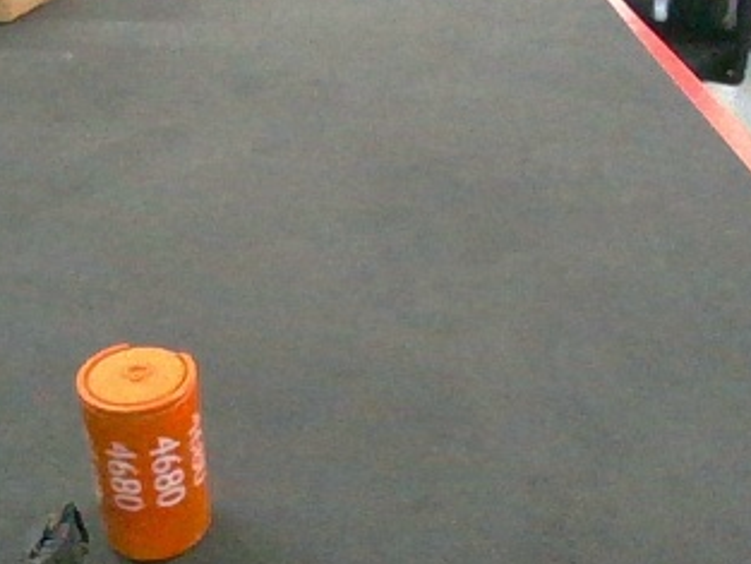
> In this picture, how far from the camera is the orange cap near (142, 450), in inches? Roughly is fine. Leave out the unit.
15
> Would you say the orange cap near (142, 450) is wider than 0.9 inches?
yes
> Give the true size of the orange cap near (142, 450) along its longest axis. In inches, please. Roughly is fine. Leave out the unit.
4
